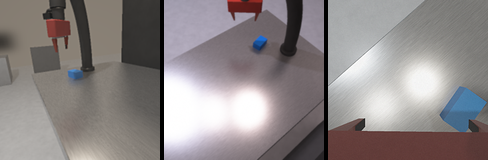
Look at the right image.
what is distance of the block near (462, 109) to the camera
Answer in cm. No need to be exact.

Roughly 24 cm.

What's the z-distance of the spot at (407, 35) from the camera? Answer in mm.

About 273 mm.

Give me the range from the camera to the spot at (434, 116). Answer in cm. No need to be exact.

The camera is 28 cm from the spot at (434, 116).

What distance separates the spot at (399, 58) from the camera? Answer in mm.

Approximately 275 mm.

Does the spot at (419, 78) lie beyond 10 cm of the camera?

Yes

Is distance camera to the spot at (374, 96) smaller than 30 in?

Yes

